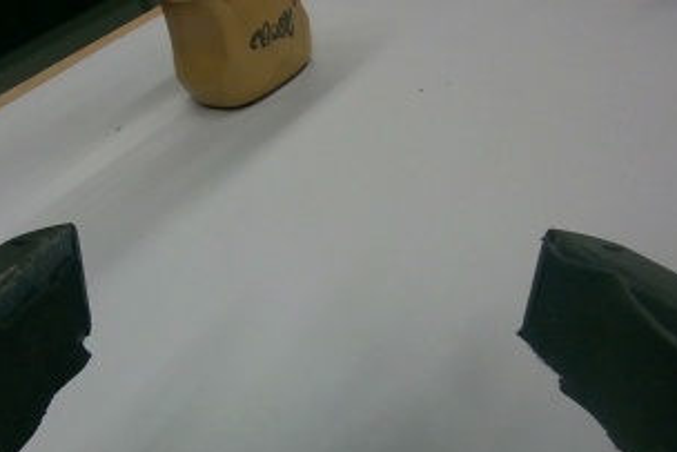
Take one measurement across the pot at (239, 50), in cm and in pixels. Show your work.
Physical size ~ 8.0 cm
Opposite edges: (174, 54), (310, 54)
Size in pixels = 310 - 174 = 136 px
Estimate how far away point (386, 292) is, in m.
0.165
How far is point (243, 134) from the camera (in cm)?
26.0
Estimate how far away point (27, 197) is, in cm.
26.9
